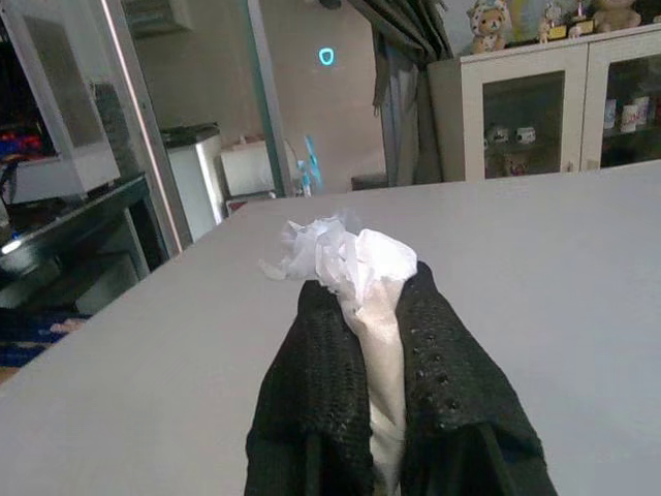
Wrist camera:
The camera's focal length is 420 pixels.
1. From the camera's point of view, which is nearer: the point at (597,19) or the point at (421,405)?
That would be the point at (421,405).
2. What's the camera's distance to the crumpled white tissue near (346,259)?
I'd say 7.9 cm.
3. What's the camera depth reading for the point at (553,49)?
The point at (553,49) sits about 110.5 cm away.
4. How far does the point at (396,437) lie from the point of view of this shot?
It's roughly 6.4 cm from the lens.
